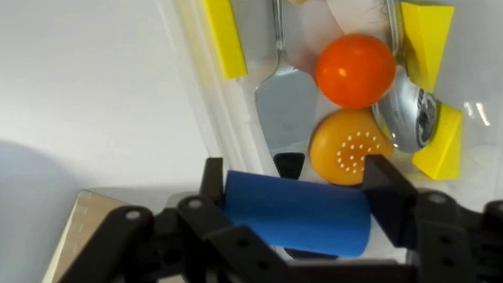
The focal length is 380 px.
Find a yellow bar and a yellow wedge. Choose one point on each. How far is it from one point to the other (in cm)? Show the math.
Yellow bar: at (223, 26), depth: about 25.5 cm
Yellow wedge: at (426, 38), depth: about 26.3 cm
Difference in the image plane: about 13.9 cm
Depth difference = 26.3 - 25.5 = 0.8 cm
Straight-line distance = sqrt(difference in the image plane^2 + depth difference^2) = sqrt(13.9^2 + 0.8^2) = 13.9 cm
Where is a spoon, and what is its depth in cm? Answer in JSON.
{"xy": [401, 111], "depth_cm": 29.9}
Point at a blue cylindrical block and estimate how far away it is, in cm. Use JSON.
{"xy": [296, 213], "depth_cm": 15.0}
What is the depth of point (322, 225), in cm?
15.0
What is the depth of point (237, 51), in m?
0.265
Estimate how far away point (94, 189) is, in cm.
32.0
